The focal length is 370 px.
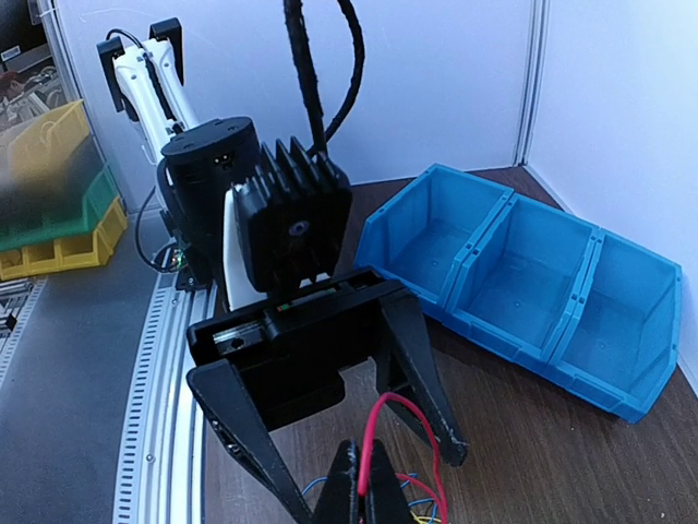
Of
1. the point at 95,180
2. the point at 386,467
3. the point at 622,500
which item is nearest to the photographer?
the point at 386,467

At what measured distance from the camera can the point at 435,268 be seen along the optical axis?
59.8 centimetres

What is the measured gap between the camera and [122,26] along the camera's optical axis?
1.724 ft

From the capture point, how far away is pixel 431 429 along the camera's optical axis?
148mm

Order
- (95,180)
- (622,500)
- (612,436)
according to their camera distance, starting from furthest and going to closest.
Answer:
(95,180), (612,436), (622,500)

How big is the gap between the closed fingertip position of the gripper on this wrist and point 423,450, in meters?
0.351

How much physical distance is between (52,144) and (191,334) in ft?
2.055

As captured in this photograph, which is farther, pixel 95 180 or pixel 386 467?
pixel 95 180

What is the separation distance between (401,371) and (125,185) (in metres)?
0.839

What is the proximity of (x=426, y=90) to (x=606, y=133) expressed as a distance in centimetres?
38.8

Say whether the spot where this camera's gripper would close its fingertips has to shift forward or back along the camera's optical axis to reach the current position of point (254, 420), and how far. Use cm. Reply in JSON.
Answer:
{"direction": "forward", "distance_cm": 3.5}

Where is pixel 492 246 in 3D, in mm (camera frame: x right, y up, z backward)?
(199, 19, -511)

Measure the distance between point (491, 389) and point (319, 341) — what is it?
355 mm

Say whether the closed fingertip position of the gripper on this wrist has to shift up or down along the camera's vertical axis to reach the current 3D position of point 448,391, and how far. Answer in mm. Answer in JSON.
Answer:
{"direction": "down", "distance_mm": 113}

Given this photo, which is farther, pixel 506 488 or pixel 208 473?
pixel 208 473

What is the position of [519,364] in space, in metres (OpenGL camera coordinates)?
(0.214, -0.135, -0.435)

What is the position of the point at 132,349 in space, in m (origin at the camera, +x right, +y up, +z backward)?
(-0.357, -0.145, -0.510)

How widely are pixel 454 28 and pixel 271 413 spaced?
774mm

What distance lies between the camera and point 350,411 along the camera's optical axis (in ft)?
1.426

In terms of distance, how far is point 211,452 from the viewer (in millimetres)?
396

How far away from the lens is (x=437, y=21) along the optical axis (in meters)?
0.636

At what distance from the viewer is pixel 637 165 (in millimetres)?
498

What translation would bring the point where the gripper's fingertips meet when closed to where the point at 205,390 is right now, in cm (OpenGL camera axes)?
(-6.0, 0.3, -4.0)

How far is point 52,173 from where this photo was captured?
51.5cm

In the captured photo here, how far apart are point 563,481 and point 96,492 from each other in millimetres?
586

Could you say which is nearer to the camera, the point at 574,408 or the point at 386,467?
the point at 386,467

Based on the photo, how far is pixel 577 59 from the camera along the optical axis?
22.75 inches
